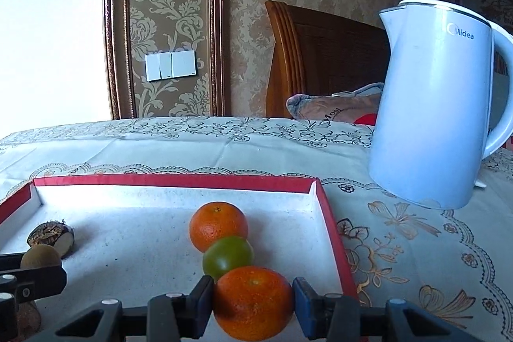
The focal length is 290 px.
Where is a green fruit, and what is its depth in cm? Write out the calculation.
Pixel: (227, 258)
Edges: (202, 268), (250, 244)
Apparent size = sqrt((250 - 202)^2 + (268 - 244)^2) = 54 px
Real size: about 3.4 cm
Depth = focal length * real size / apparent size = 290 * 3.4 / 54 = 18.3 cm
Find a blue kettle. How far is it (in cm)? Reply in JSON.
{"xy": [434, 107], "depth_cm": 25.3}
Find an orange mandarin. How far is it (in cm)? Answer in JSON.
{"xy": [253, 303], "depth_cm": 12.1}
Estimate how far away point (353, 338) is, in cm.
6.7
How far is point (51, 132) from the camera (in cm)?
56.9
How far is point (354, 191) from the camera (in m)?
0.31
